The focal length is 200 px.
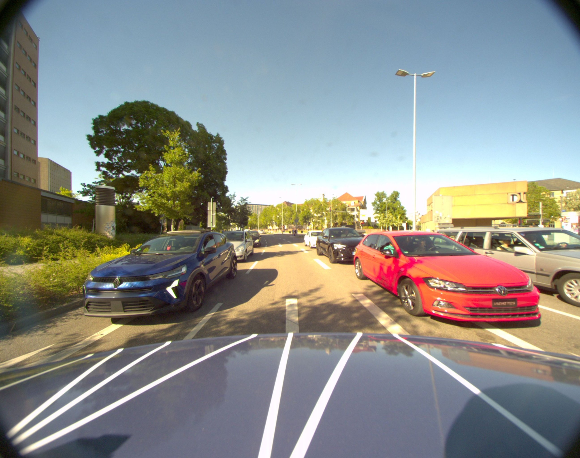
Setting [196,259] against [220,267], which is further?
[220,267]

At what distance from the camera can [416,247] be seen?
14.6ft

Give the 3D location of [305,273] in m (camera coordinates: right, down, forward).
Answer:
(0.54, 1.60, 7.75)

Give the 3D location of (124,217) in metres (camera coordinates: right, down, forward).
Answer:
(-26.61, -2.26, 32.51)

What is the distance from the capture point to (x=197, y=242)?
16.1ft

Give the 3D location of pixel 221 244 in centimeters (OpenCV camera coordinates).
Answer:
(-213, 41, 620)

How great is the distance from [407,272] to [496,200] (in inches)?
1396

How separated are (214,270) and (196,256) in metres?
0.57

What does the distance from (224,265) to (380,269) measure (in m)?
4.04

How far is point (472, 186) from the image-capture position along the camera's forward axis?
94.1 ft

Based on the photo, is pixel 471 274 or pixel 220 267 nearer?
pixel 471 274

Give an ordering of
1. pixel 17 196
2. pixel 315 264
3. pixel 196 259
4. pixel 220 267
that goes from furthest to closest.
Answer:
pixel 17 196
pixel 315 264
pixel 220 267
pixel 196 259

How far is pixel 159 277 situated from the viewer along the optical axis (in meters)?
3.44

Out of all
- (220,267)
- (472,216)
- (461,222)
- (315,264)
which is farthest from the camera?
(461,222)

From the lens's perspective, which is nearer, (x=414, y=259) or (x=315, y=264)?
(x=414, y=259)

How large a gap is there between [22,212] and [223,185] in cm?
1918

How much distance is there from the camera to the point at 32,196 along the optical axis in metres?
16.7

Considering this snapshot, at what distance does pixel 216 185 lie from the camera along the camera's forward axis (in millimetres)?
30615

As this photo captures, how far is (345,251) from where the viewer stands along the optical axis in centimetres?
840

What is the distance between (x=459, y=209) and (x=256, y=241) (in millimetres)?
29691

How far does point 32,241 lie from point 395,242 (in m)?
15.2

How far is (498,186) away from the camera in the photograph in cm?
2745

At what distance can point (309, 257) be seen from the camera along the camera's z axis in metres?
12.0
